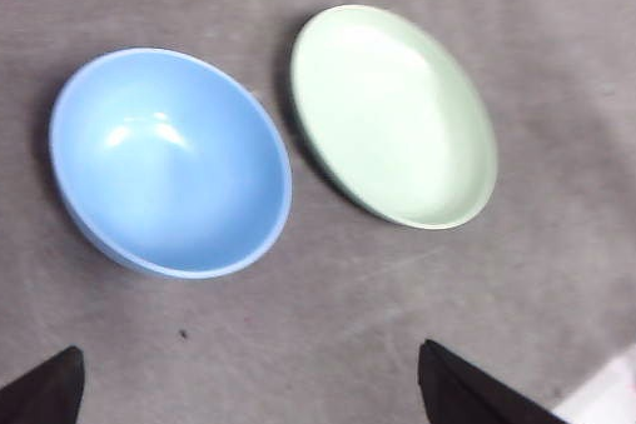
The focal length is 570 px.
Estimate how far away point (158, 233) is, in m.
0.341
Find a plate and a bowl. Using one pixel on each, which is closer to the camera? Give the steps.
Plate: pixel (393, 111), depth ≈ 49.0 cm
Bowl: pixel (170, 159), depth ≈ 36.2 cm
Comparison: 36.2 < 49.0
Answer: bowl
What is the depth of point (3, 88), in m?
0.335
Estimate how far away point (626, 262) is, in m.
0.582
